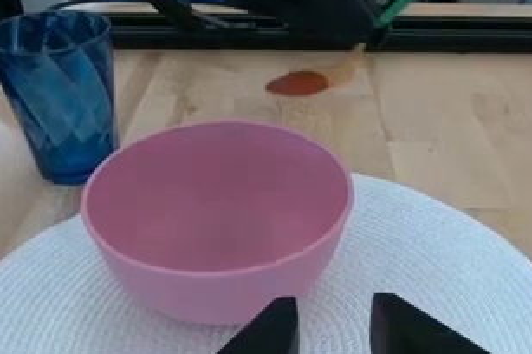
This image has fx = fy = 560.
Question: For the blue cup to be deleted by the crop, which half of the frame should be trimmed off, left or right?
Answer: left

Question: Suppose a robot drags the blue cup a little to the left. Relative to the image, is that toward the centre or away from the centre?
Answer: away from the centre

